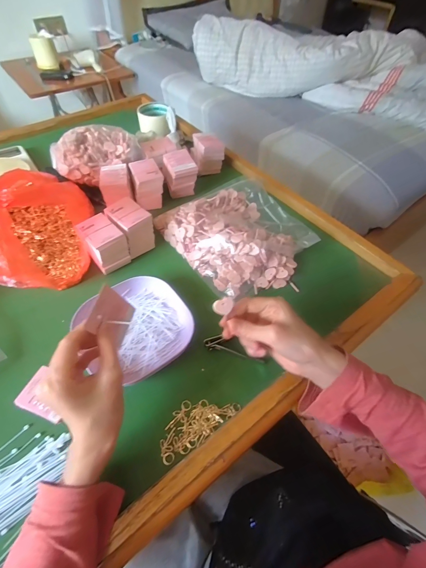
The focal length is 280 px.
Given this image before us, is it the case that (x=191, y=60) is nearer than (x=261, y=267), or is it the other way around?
(x=261, y=267)

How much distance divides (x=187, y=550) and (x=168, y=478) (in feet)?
0.586

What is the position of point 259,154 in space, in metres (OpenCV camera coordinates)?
(0.185, -0.510, 1.120)

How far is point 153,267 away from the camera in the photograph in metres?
0.480

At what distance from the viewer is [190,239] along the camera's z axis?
1.554 ft

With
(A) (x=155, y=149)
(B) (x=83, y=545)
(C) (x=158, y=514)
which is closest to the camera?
(B) (x=83, y=545)

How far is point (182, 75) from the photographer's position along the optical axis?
55.01 inches

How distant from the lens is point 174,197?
0.576 metres

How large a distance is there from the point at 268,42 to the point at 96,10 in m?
0.999

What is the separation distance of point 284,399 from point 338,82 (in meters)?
1.317

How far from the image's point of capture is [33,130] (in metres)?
0.718

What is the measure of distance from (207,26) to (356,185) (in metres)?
0.897

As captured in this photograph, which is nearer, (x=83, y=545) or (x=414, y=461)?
(x=83, y=545)

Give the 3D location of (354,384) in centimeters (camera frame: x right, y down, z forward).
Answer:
(14.6, 10.4, 29.4)

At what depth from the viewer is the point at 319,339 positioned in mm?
299

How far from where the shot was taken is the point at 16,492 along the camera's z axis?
0.950 feet

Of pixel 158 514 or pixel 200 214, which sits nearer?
pixel 158 514

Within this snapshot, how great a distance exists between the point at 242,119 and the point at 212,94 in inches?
10.79

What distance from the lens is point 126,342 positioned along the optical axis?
0.382m

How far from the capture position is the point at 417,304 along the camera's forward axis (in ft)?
4.710

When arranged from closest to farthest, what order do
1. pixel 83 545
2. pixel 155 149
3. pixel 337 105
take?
pixel 83 545 → pixel 155 149 → pixel 337 105

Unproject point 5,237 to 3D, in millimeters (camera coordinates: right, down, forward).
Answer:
(-250, -57, 343)

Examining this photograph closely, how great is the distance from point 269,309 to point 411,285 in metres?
0.271
